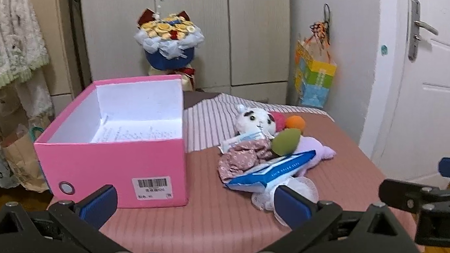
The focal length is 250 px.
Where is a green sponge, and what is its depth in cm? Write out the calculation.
Location: (286, 142)
Opposite edges: (275, 154), (298, 129)
Apparent size = sqrt((298 - 275)^2 + (154 - 129)^2) = 34 px
Real size ≈ 5.5 cm
Distance from the camera = focal length * real size / apparent size = 250 * 5.5 / 34 = 40.4 cm
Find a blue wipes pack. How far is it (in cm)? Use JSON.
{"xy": [273, 172], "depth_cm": 31.3}
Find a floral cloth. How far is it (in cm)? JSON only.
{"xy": [240, 157], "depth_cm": 36.4}
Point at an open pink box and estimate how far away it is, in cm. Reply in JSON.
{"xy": [112, 164], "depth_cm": 29.0}
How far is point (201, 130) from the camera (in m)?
0.526
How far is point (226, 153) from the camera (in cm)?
37.8
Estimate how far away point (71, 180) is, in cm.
30.3
